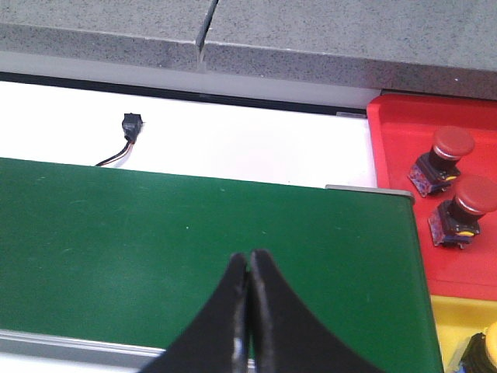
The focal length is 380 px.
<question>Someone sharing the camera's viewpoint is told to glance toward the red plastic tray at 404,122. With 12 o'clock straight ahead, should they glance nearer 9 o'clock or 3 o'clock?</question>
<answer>3 o'clock</answer>
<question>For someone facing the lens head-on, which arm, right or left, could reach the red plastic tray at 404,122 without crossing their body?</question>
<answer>left</answer>
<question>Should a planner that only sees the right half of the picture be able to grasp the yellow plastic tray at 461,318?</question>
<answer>yes</answer>
